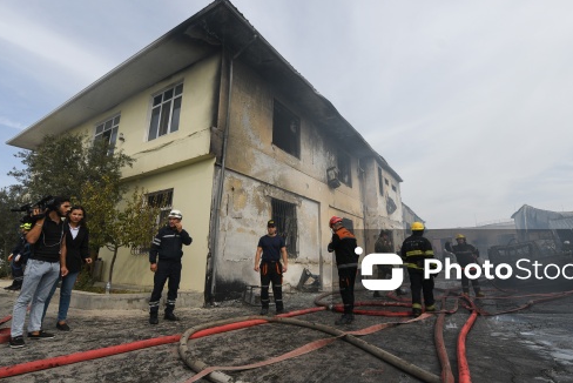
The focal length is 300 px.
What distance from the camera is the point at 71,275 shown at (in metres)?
4.02

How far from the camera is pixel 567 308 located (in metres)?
5.65

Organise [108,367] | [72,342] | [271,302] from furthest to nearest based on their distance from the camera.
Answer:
[271,302] → [72,342] → [108,367]

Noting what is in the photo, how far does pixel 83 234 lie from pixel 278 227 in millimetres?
5129

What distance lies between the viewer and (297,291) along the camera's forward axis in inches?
340

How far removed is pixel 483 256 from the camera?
94.5 feet

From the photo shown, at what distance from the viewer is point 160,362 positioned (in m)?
2.70

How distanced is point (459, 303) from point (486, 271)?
327 inches

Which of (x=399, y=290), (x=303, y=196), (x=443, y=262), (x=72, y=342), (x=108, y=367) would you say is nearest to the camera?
(x=108, y=367)

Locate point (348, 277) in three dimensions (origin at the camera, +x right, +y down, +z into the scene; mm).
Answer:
(976, 1343, 4728)

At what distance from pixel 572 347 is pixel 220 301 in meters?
5.68

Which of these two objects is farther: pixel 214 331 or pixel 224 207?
pixel 224 207

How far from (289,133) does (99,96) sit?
6.20 m

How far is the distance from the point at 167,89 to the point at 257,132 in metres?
3.04

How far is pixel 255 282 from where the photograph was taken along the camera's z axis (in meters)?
7.47

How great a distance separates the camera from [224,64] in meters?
7.66

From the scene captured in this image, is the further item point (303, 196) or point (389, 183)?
point (389, 183)

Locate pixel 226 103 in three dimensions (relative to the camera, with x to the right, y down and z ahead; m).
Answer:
(-1.47, -2.16, 7.53)

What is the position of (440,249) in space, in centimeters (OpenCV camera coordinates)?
(1460, 544, 2790)

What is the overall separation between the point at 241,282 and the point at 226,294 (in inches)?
18.8

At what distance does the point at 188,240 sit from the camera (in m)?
5.04

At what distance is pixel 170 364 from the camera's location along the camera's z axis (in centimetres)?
264

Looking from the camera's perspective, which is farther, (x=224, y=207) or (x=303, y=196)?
(x=303, y=196)
